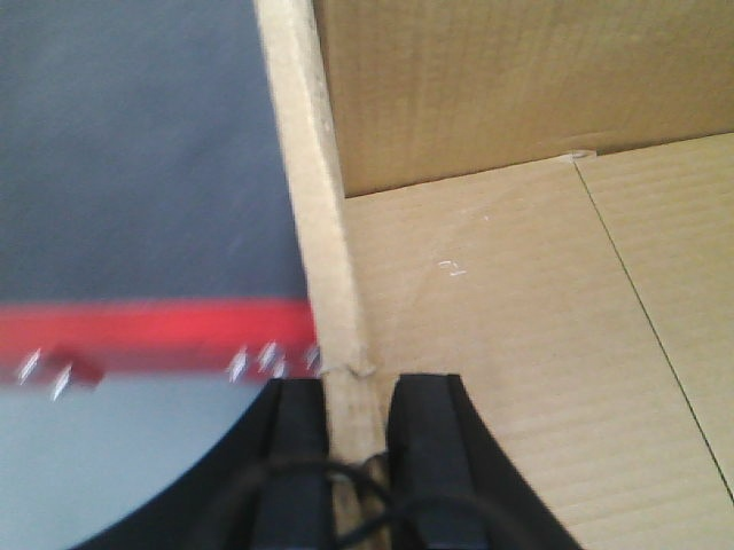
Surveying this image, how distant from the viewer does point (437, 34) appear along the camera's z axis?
0.780 feet

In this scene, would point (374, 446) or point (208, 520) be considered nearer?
point (208, 520)

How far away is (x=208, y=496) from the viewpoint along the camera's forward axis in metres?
0.073

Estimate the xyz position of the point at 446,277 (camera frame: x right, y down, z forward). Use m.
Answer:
(0.052, 0.015, 0.312)

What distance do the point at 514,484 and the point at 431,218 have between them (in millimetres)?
257

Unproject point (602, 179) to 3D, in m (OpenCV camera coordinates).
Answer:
(0.147, -0.042, 0.336)

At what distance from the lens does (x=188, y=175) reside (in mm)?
520

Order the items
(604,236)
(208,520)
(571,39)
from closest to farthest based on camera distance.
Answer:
1. (208,520)
2. (571,39)
3. (604,236)

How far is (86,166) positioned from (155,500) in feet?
1.720

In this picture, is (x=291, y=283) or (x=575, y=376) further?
(x=291, y=283)

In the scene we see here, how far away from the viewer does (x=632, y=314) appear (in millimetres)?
300

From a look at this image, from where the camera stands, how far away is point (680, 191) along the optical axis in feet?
1.087

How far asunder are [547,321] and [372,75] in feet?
0.507

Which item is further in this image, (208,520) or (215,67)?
(215,67)

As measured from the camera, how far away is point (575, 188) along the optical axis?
0.333 m

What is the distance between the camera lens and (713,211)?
1.065 feet

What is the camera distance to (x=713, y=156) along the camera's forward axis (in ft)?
1.124

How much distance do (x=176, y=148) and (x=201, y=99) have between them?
6.9cm

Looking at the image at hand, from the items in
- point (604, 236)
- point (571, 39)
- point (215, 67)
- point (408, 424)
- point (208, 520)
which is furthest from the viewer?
point (215, 67)

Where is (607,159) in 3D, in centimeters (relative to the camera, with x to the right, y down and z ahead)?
(15.3, -5.4, 34.3)

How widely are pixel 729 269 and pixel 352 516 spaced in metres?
0.308

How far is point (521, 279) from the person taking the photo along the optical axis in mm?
307

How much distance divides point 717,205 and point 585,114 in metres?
0.096
